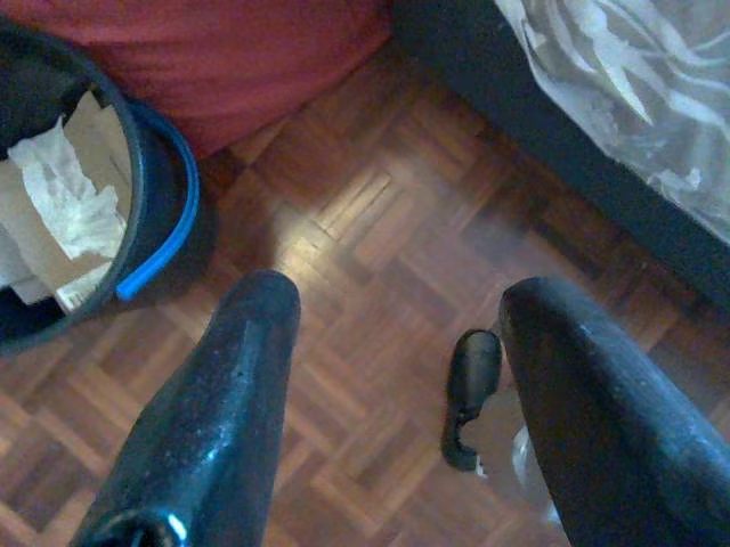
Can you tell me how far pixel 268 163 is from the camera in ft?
2.249

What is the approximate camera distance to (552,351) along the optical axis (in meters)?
0.080

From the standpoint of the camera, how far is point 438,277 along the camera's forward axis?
2.222ft

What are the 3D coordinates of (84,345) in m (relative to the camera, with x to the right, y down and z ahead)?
(-0.426, 0.105, 0.682)

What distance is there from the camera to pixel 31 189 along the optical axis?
530mm

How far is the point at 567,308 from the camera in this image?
81 millimetres

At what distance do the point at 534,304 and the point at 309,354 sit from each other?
0.608 meters

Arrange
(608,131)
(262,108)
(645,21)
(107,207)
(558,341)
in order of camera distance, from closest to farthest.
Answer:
1. (558,341)
2. (645,21)
3. (608,131)
4. (107,207)
5. (262,108)

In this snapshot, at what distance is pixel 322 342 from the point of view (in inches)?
26.59

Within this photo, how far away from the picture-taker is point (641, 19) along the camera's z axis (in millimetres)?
358

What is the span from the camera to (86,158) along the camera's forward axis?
526 mm

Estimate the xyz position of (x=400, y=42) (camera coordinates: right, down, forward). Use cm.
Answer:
(4.7, -34.3, 66.8)

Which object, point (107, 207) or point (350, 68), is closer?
point (107, 207)

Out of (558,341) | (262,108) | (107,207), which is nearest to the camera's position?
(558,341)

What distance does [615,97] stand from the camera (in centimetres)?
42.7

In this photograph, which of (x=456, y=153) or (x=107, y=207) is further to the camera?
(x=456, y=153)

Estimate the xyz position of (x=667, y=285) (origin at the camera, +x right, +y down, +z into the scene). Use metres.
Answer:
(0.444, 0.014, 0.677)

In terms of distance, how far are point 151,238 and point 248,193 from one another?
285 mm

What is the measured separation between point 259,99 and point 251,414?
1.983ft

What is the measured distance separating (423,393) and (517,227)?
11.09 inches

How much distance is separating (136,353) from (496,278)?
0.547 meters

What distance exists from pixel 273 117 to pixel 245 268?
223mm

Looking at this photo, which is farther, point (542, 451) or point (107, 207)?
point (107, 207)
